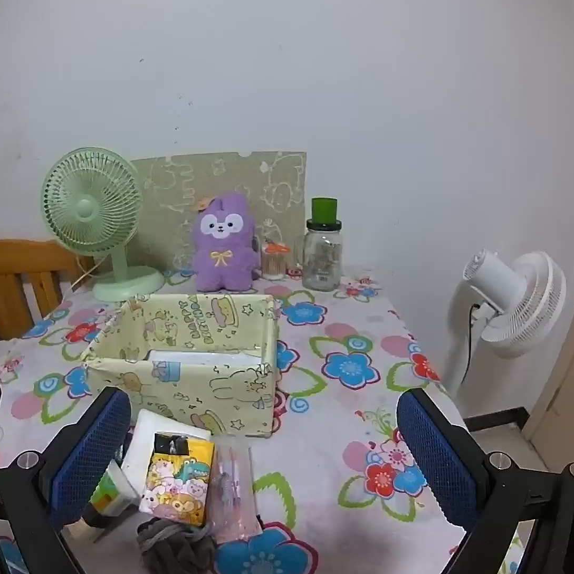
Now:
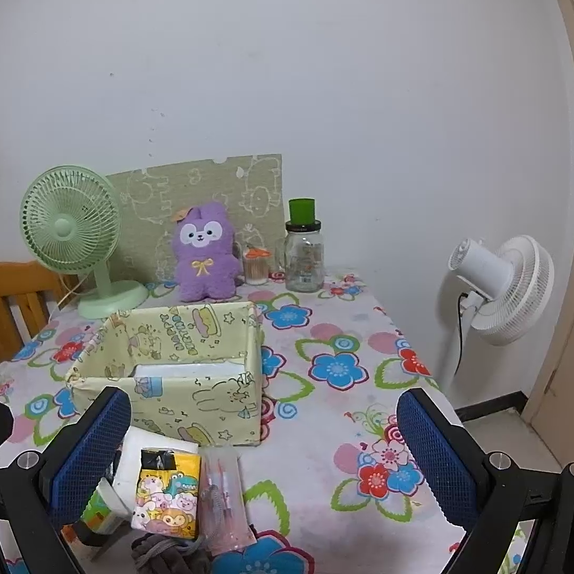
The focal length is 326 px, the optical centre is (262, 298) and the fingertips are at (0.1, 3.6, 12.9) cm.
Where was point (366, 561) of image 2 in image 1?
[368, 558]
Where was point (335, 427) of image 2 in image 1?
[345, 424]
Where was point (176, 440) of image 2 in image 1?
[189, 427]
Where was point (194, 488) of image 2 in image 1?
[205, 475]
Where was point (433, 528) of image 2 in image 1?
[434, 530]
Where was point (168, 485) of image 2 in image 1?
[180, 470]
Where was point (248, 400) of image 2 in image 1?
[265, 391]
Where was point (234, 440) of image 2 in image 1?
[246, 430]
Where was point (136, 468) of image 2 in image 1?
[148, 451]
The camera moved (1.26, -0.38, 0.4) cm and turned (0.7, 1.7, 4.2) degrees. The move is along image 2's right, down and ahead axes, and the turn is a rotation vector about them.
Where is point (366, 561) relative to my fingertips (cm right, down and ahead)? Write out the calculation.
In image 1: (368, 558)
Lens distortion: too large to triangulate
Depth by eye ≈ 18.7 cm
Right of the camera ≈ 8.3 cm
Down from the camera ≈ 21.0 cm
From the fingertips = (right, down, depth) - fingertips = (8.3, 21.0, 18.7) - (0.1, 3.6, 12.9) = (8.2, 17.4, 5.8) cm
If I closed now, would that point be between the fingertips? no
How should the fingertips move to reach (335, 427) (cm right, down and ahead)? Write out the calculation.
In image 1: (345, 424)
Lens distortion: too large to triangulate
Depth by eye ≈ 33.4 cm
Right of the camera ≈ 8.1 cm
Down from the camera ≈ 14.2 cm
From the fingertips = (right, down, depth) - fingertips = (8.1, 14.2, 33.4) - (0.1, 3.6, 12.9) = (8.0, 10.6, 20.5) cm
If I closed now, would that point be between the fingertips? no
